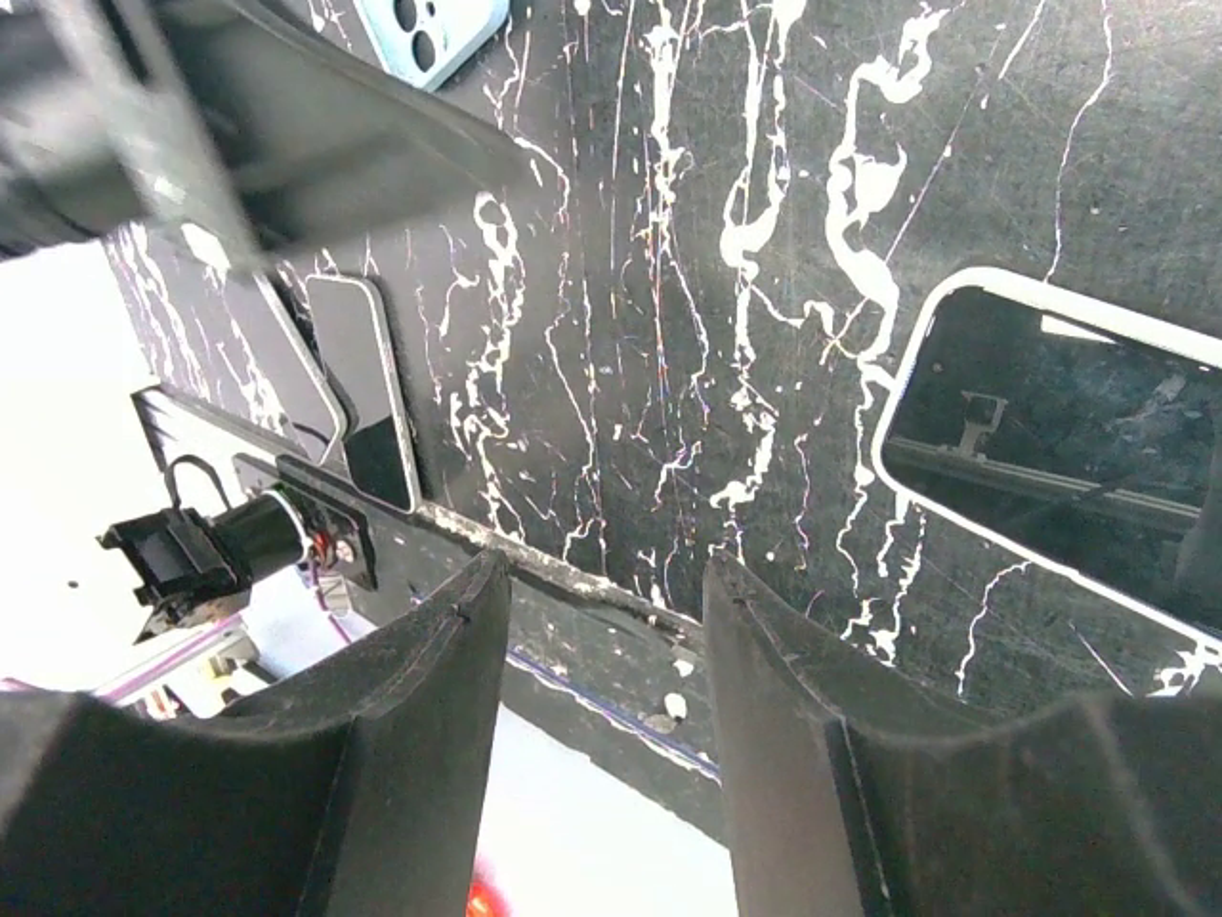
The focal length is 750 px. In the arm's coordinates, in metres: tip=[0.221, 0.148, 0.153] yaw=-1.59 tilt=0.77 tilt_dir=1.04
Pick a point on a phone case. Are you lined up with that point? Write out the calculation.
Phone case: at (426, 39)
Going straight down, the gripper lands at: (887, 365)
Gap right in the picture ~ -0.217 m
Gap up in the picture ~ 0.093 m
Picture right, in the arm's axes = (cos(yaw), sin(yaw)) = (cos(-1.59), sin(-1.59)) = (-0.019, -1.000)
Picture up, in the arm's axes = (-sin(yaw), cos(yaw)) = (1.000, -0.019)
Move = gap right * picture right + gap up * picture up = -0.217 * (-0.019, -1.000) + 0.093 * (1.000, -0.019) = (0.097, 0.215) m
Goal = tip + move = (0.221, 0.148) + (0.097, 0.215) = (0.318, 0.363) m
Length of the move = sqrt(0.097**2 + 0.215**2) = 0.236 m
Lined up (within 0.02 m)? 0.236 >= 0.02, so no
